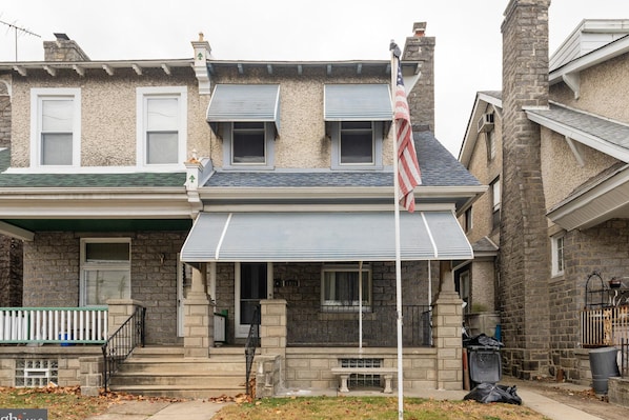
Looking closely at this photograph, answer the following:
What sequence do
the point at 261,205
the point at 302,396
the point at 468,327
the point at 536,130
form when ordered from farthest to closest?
the point at 468,327
the point at 536,130
the point at 261,205
the point at 302,396

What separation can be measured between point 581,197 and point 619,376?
3.55 meters

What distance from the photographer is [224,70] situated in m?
15.6

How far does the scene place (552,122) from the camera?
15769 mm

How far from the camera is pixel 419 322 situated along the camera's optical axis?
1547 centimetres

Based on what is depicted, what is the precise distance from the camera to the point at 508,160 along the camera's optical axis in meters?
18.4

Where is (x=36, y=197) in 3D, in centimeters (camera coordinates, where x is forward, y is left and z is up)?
(1383, 563, 26)

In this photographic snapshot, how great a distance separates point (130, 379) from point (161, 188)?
3743mm

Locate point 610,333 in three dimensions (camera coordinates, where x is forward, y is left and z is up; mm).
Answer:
(13409, -5785, -2405)

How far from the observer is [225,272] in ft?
51.5

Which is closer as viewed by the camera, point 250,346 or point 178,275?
point 250,346

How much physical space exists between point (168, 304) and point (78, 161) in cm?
383

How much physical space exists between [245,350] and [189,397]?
1275mm

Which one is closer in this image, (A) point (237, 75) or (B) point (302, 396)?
(B) point (302, 396)

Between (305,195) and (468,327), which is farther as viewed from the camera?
(468,327)

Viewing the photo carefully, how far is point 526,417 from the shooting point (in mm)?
9906

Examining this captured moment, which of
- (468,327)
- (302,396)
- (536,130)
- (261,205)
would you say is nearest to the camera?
(302,396)

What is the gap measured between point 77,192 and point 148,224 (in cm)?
209

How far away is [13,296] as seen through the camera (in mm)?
19265

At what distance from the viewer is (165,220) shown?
49.8 feet

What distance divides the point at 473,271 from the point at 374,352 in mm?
8207

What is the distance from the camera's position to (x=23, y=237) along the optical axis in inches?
623

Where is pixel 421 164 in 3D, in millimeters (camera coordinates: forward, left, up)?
(15297, -2384, 1010)
